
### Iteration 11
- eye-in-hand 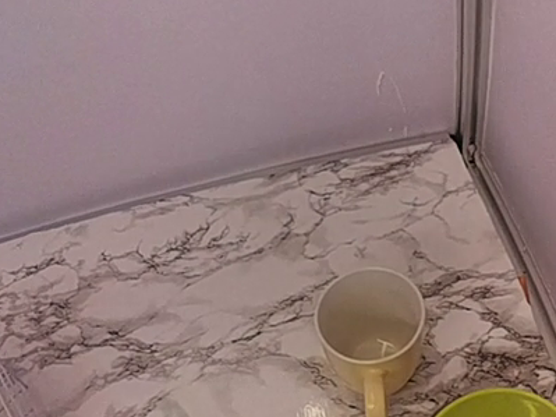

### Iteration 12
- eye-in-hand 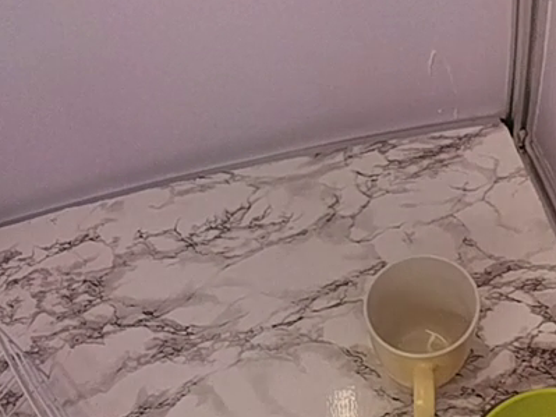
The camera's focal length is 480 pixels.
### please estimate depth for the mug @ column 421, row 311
36.1cm

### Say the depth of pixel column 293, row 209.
53.4cm

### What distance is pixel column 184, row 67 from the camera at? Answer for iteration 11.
52.5cm

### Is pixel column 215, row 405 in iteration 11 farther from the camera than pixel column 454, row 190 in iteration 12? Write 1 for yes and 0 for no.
0

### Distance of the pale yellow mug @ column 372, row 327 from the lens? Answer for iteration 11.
39.0cm

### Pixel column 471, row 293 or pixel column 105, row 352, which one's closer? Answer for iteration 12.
pixel column 471, row 293

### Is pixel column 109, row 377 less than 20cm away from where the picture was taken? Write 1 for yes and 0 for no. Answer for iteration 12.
0

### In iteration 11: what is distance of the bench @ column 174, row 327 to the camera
48.7cm

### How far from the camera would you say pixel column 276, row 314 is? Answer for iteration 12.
45.3cm

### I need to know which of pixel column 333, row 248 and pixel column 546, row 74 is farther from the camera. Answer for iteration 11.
pixel column 333, row 248

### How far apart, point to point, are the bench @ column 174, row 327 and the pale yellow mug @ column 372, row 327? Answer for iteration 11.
21.3cm

